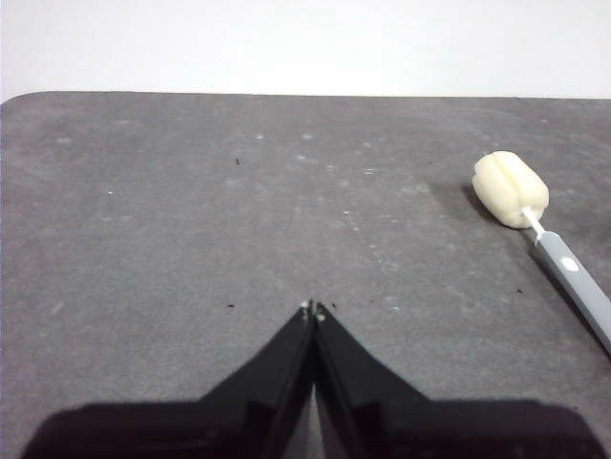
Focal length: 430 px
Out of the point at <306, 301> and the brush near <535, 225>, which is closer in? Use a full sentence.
Comparing how far the point at <306, 301> and the brush near <535, 225> are from the camera, the nearer is the point at <306, 301>.
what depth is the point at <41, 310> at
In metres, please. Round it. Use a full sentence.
In this image, the depth of the point at <41, 310> is roughly 0.29 m.
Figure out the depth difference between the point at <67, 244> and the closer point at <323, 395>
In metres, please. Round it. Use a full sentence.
The camera's distance to the point at <67, 244> is greater than its distance to the point at <323, 395> by 0.25 m.
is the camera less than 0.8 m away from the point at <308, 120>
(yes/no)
yes
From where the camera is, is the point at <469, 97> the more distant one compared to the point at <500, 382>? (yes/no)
yes
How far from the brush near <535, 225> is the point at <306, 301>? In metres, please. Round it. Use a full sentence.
In the real scene, the point at <306, 301> and the brush near <535, 225> are separated by 0.22 m, point to point.
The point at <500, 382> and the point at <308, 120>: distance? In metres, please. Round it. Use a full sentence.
From the point at <500, 382> to the point at <308, 120> it is 0.47 m.
